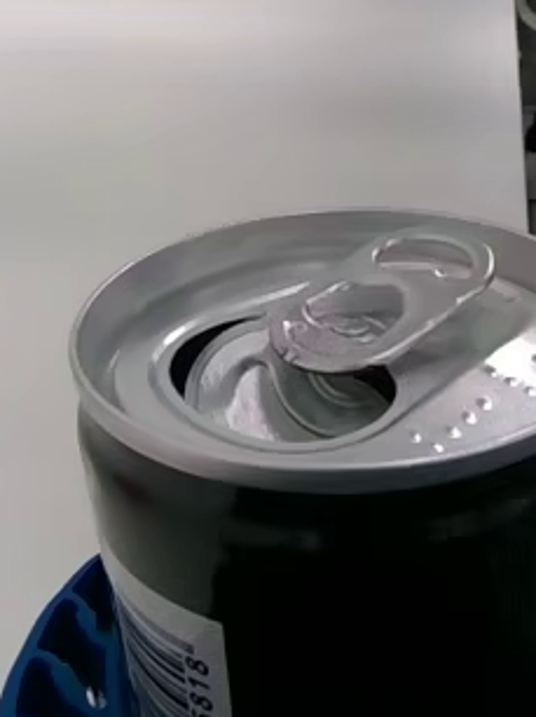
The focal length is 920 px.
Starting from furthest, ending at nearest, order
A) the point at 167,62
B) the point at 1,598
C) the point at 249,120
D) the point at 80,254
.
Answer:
the point at 167,62 → the point at 249,120 → the point at 80,254 → the point at 1,598

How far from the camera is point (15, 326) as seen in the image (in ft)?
0.889

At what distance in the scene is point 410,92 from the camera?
404 mm

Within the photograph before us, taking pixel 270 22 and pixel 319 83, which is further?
pixel 270 22

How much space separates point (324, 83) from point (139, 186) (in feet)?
0.407

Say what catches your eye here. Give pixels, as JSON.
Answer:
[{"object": "aluminum can", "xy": [349, 521]}]

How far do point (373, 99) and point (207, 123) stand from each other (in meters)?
0.076

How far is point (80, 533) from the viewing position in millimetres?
209

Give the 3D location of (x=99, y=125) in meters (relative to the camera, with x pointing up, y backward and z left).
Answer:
(0.097, -0.383, 0.070)

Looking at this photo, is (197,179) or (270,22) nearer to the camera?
(197,179)

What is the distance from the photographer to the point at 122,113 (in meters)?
0.394

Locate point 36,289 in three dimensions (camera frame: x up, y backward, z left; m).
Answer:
(0.022, -0.286, 0.069)

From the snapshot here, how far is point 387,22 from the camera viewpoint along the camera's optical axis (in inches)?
19.11

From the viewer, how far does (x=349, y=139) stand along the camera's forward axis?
365mm

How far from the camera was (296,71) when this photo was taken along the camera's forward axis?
428 mm

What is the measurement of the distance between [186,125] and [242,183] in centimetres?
6.0

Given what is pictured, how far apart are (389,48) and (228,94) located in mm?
102

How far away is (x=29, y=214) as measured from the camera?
0.323m
